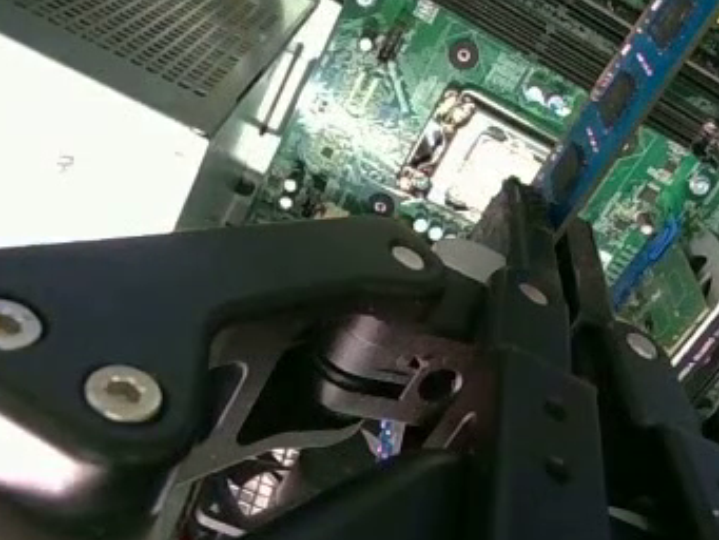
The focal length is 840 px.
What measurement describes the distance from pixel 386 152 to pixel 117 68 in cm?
15.6

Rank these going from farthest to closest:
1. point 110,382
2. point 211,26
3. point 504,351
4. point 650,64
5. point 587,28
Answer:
1. point 587,28
2. point 211,26
3. point 650,64
4. point 504,351
5. point 110,382

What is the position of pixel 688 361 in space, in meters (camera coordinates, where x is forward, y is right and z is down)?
(0.299, 0.123, 0.034)

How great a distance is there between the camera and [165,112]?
0.207 m

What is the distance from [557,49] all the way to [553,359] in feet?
0.779

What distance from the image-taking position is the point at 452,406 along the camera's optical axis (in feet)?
0.338

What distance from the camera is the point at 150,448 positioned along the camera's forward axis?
71 mm

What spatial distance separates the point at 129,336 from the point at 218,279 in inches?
0.58

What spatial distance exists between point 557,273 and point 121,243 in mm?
69

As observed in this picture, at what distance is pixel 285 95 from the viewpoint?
1.164 feet

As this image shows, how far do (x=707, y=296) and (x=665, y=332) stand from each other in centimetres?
2.1

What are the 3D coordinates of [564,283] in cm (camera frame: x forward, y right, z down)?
(13.9, 3.5, 0.2)

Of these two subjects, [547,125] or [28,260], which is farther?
[547,125]

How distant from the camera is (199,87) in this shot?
0.227 meters

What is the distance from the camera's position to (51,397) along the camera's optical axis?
0.071 m

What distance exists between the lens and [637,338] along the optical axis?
0.125 meters

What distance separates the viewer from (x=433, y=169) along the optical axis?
34.9 centimetres

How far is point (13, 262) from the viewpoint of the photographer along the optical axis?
0.272ft

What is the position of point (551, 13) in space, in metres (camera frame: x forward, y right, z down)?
(0.312, 0.073, -0.097)

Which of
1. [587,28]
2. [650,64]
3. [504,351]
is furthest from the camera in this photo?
[587,28]

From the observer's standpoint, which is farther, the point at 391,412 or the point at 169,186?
the point at 169,186

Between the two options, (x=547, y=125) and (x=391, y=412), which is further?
(x=547, y=125)

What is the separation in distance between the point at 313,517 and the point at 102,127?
0.156 metres
